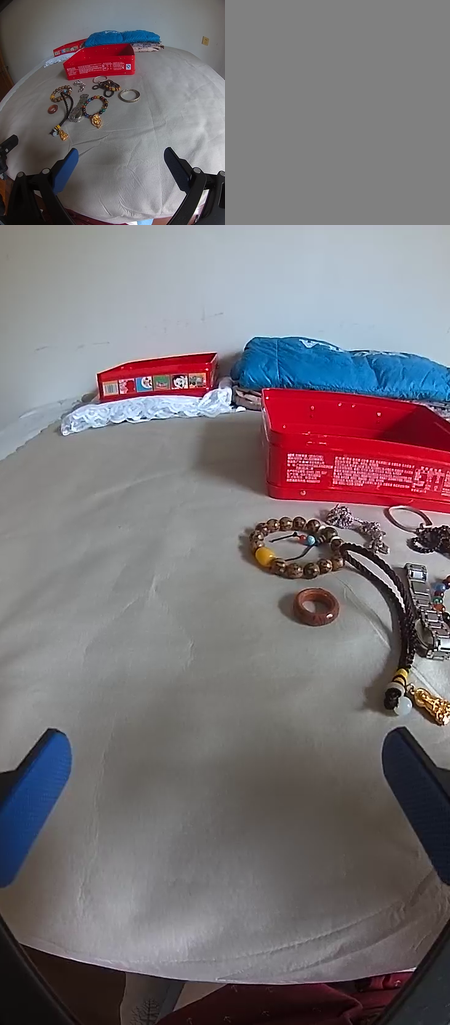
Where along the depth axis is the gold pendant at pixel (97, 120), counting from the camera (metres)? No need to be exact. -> ~0.21 meters
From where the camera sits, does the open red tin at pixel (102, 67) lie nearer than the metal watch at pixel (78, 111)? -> no
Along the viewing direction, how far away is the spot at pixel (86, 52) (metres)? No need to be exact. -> ~0.49 meters
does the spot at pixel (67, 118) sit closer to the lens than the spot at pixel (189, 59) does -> yes
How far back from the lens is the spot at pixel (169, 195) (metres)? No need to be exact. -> ~0.10 meters
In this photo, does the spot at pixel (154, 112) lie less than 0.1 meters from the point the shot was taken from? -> no
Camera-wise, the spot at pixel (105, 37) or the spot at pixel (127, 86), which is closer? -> the spot at pixel (127, 86)
